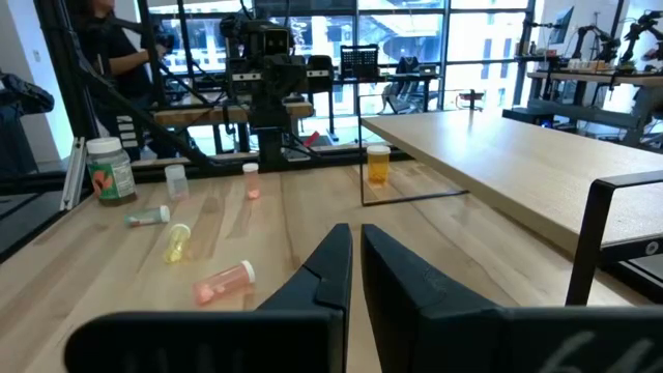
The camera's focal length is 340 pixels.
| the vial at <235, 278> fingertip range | 29 centimeters |
